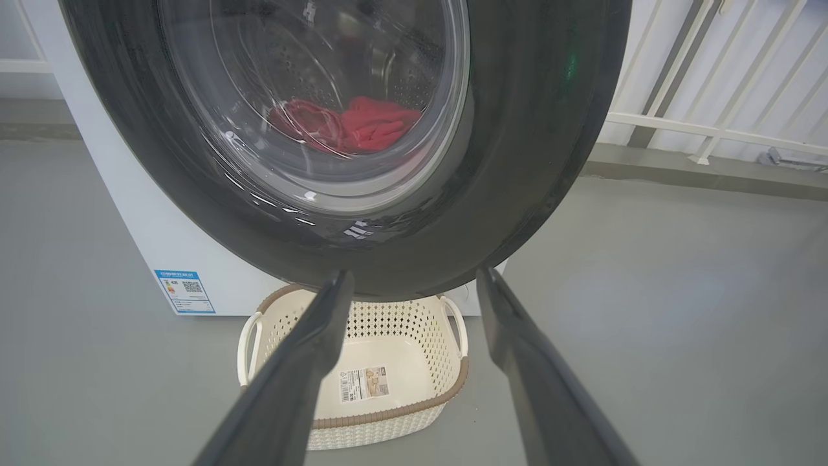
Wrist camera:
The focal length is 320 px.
Before I do anything, I need to know how wide the red garment at (378, 120) is. Tell me briefly.
Answer:
About 7.2 centimetres.
Could you estimate how far the red garment at (378, 120) is from the camera? Tell me briefly.
Answer:
Around 46.3 centimetres.
